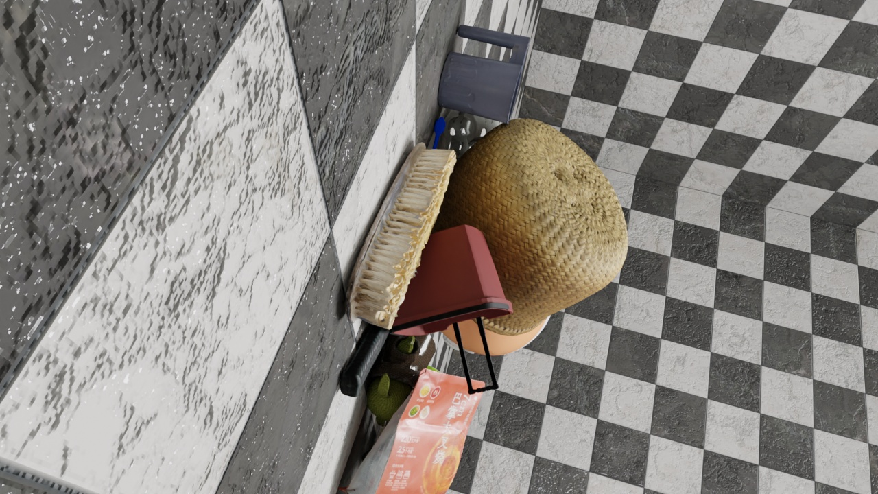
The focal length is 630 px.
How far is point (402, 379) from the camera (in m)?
0.912
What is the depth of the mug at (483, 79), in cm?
89.2
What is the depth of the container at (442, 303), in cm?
80.2
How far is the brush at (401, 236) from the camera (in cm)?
72.2
